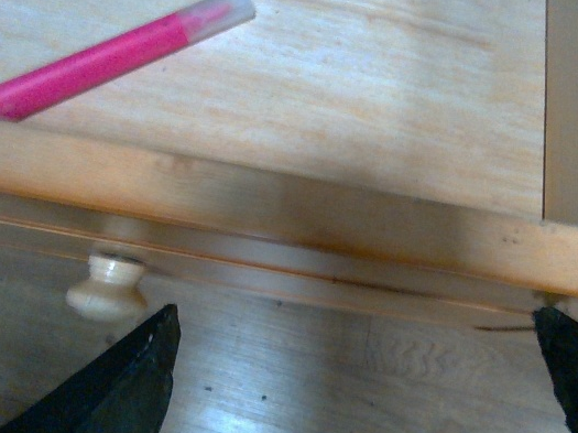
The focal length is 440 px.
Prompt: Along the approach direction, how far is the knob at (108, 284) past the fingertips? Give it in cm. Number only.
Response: 3.4

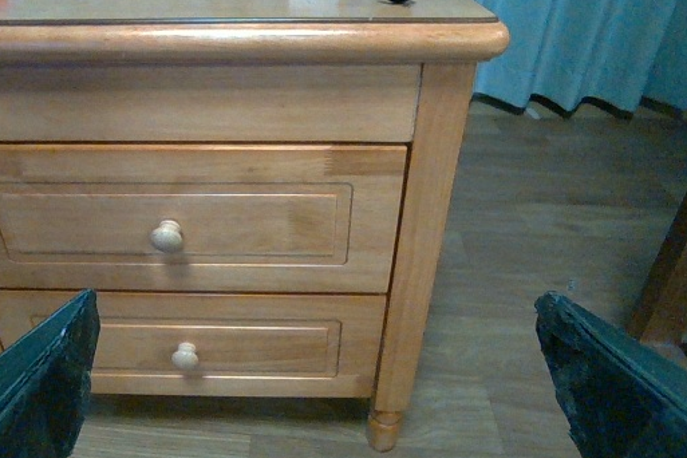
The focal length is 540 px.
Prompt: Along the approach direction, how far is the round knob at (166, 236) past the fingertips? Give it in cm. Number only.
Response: 26.5

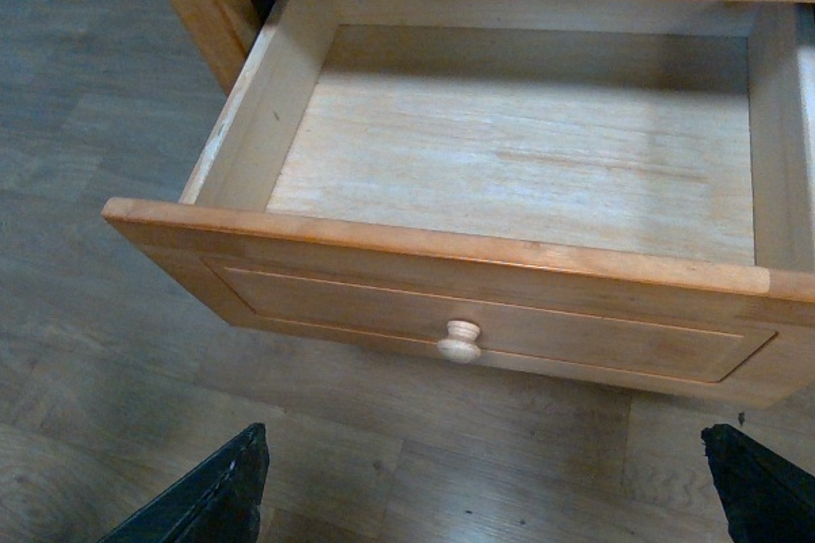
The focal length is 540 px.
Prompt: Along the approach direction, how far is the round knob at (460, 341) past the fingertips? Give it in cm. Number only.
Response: 17.0

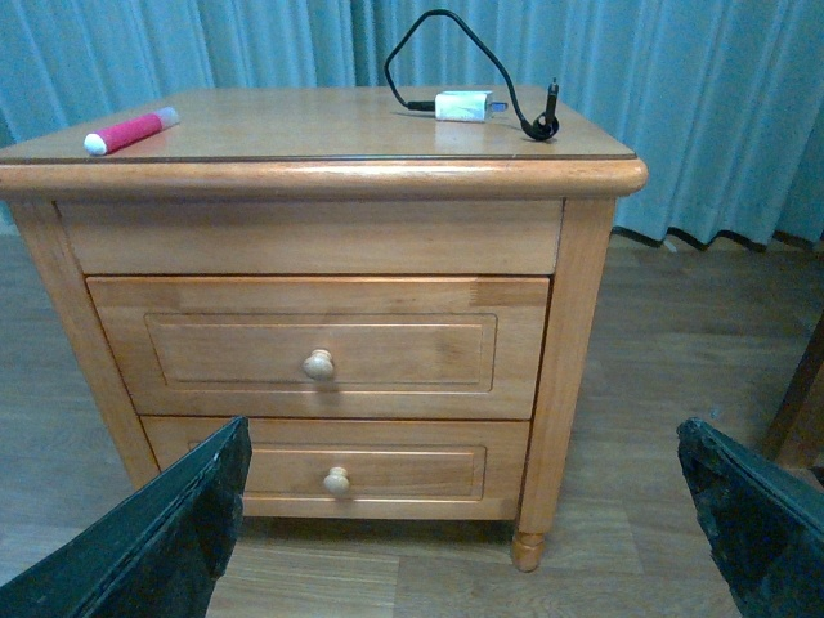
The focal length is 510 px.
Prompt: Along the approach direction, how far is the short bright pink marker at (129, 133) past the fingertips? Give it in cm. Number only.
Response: 33.5

